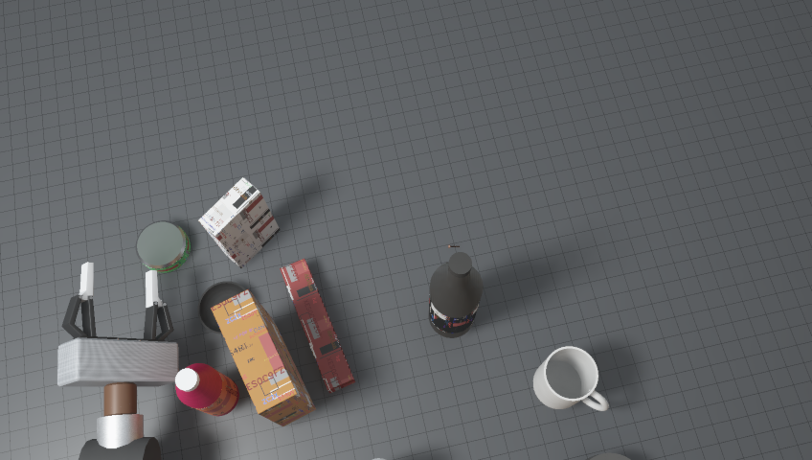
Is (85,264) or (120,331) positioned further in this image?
(120,331)

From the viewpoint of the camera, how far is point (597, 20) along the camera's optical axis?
4.759 ft

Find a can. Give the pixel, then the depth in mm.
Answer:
(163, 246), 1279 mm

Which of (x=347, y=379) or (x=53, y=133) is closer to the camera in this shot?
(x=347, y=379)

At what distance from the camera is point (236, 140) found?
4.531 ft

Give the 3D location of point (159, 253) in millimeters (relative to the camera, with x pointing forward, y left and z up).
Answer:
(1276, 412, -39)

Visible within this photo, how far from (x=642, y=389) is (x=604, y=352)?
81mm

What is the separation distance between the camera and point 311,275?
1.259 metres

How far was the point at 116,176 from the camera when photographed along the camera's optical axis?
1.361 m

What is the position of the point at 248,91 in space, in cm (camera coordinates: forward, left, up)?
(141.4, 29.1, 25.6)

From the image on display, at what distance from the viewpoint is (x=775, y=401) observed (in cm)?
121.3

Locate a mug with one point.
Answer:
(568, 379)

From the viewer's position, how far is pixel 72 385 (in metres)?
1.065

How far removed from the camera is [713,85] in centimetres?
140.0

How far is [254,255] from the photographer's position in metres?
1.304

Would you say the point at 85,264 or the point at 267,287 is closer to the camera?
the point at 85,264

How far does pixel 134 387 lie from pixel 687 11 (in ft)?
3.874

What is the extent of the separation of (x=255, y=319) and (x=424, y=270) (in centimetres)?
33.6

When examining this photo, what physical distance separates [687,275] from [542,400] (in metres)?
0.330
